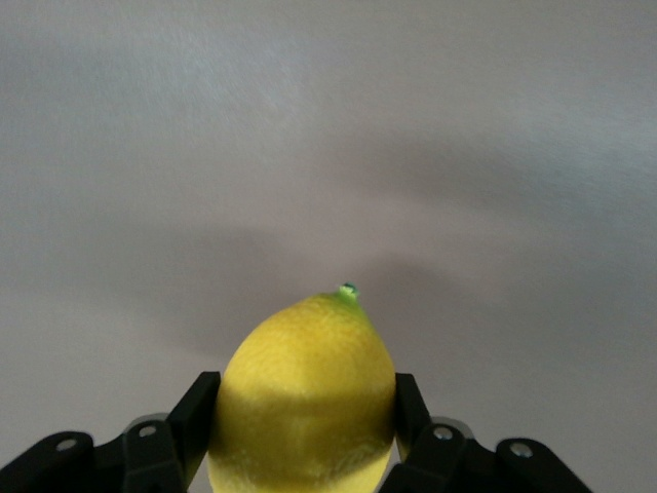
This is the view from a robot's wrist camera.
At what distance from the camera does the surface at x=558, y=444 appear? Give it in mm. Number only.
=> 248
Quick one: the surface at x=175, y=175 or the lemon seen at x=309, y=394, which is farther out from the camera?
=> surface at x=175, y=175
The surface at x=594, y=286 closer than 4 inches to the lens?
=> No.
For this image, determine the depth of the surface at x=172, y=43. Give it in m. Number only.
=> 0.196
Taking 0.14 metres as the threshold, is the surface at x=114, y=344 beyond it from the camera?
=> Yes.
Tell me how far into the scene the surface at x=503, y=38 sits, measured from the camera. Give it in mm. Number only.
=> 185
